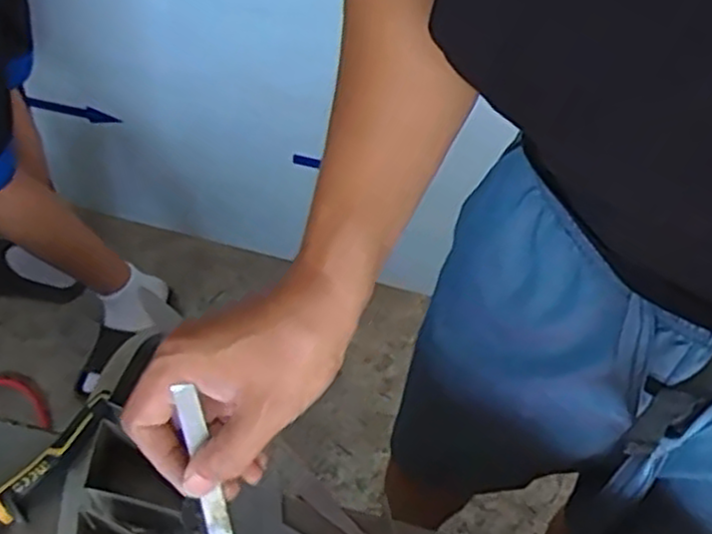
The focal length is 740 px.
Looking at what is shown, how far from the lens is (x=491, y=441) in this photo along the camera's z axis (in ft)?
2.21

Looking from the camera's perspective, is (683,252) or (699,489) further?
(699,489)

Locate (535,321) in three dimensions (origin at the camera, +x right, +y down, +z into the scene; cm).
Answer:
(12.9, 4.0, 53.4)

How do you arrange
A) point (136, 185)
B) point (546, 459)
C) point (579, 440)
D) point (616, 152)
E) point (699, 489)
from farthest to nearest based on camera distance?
point (136, 185), point (546, 459), point (579, 440), point (699, 489), point (616, 152)

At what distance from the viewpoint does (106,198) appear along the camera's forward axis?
1.54m

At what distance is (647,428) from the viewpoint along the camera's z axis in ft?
1.50

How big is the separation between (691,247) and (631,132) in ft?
0.23

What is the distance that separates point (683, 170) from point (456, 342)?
1.207ft

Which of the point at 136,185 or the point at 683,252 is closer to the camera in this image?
the point at 683,252

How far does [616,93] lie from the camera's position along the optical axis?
297mm

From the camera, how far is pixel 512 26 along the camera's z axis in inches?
12.13

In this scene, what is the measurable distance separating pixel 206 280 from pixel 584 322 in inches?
46.18

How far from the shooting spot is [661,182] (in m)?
0.32

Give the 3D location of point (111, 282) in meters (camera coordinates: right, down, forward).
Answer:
(-0.543, 0.036, 1.615)

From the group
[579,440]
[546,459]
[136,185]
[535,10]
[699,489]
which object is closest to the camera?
[535,10]

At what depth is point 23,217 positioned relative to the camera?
1.44 meters

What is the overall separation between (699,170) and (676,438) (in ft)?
0.81

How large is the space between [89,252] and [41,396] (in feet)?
1.09

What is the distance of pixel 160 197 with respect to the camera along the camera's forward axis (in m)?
1.62

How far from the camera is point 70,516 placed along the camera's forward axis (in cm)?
48.6

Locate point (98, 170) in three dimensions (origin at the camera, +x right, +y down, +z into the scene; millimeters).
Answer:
(-533, -199, 1507)

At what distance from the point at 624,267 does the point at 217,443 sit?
0.26 metres

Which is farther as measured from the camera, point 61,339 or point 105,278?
point 105,278
